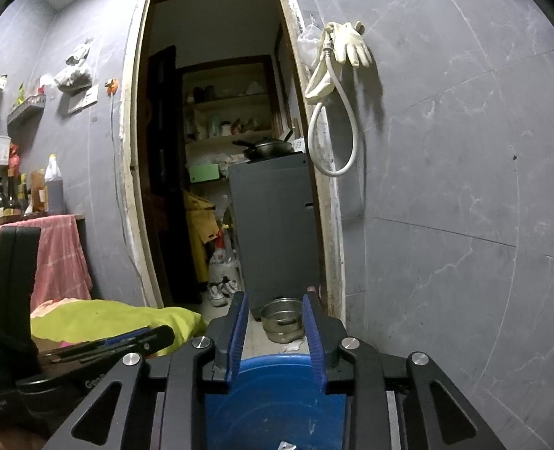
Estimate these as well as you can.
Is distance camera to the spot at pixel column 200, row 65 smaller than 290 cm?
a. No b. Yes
b
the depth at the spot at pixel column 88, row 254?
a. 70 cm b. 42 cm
a
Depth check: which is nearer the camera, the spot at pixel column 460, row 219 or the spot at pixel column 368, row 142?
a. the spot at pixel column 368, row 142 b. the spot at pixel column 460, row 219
b
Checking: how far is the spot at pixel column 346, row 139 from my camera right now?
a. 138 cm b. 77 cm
b
